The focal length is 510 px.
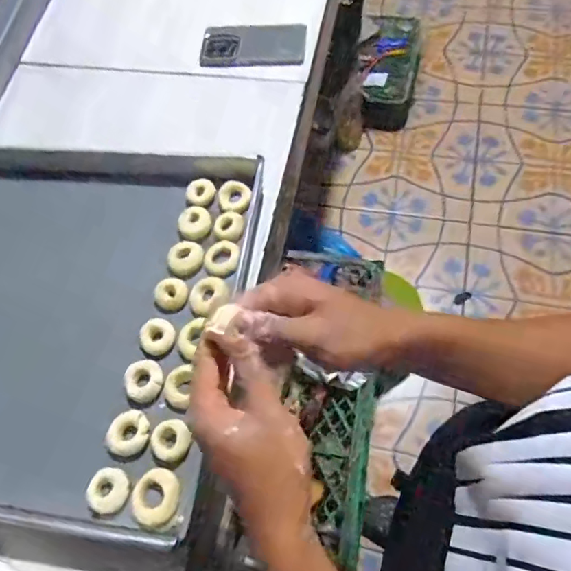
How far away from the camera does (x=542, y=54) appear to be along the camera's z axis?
2.05 meters

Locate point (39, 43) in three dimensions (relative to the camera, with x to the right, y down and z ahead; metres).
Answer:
(-0.745, -0.732, 1.550)

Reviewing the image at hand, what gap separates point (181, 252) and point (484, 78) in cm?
184.5

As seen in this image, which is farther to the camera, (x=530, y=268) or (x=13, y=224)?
(x=530, y=268)

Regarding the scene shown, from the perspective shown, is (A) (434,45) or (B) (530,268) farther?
(A) (434,45)

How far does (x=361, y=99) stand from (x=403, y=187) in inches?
15.00

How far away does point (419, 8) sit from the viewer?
238.2cm

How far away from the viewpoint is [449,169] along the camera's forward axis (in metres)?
1.83

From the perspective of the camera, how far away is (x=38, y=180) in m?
0.73

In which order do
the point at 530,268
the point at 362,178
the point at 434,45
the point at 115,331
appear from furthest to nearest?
the point at 434,45
the point at 362,178
the point at 530,268
the point at 115,331

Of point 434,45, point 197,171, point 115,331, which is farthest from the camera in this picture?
point 434,45

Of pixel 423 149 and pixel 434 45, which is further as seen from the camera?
pixel 434 45

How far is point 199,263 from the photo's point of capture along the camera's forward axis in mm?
643

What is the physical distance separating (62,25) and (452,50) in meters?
1.48

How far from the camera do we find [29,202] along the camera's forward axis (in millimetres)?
736

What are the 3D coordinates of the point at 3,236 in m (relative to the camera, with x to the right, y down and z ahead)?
(-0.406, -0.071, 0.736)

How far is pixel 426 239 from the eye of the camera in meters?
1.72

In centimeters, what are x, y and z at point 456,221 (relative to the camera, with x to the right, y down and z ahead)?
(58.6, -22.0, 175.2)

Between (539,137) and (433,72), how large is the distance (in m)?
0.49

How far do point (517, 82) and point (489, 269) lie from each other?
873 mm

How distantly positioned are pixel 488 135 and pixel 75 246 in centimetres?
163.8

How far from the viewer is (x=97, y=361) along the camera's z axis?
76.7 centimetres

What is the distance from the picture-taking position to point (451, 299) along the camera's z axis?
1.62 metres
